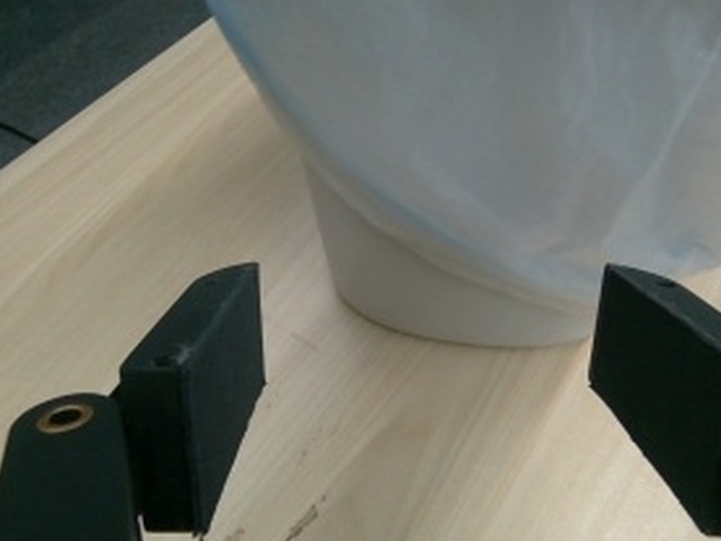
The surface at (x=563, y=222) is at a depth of 0.191 meters.
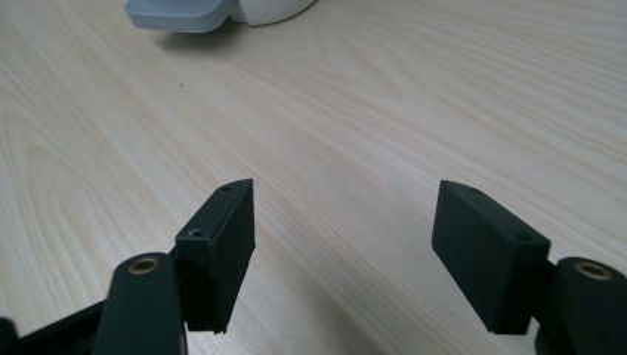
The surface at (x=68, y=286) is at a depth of 0.144 meters.
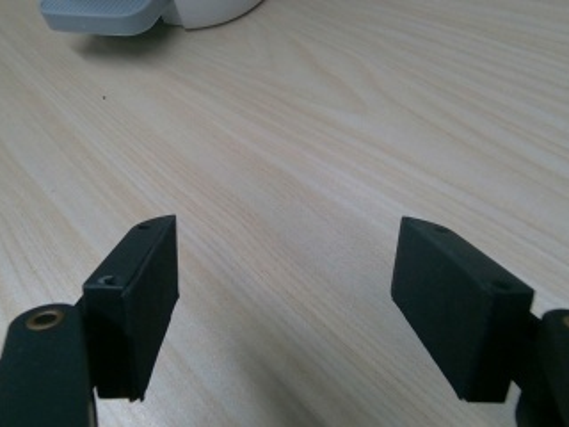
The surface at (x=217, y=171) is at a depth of 0.171 meters.
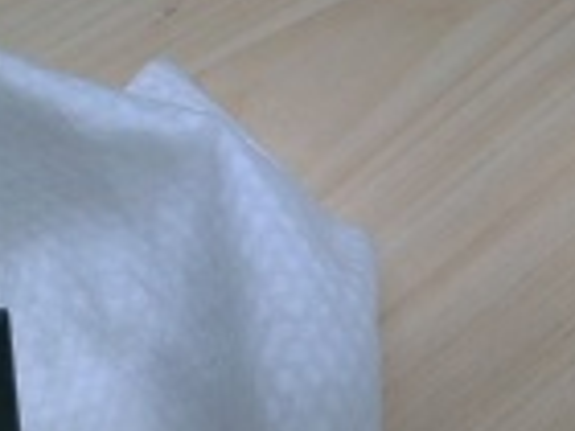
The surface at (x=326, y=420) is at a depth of 0.125 meters.
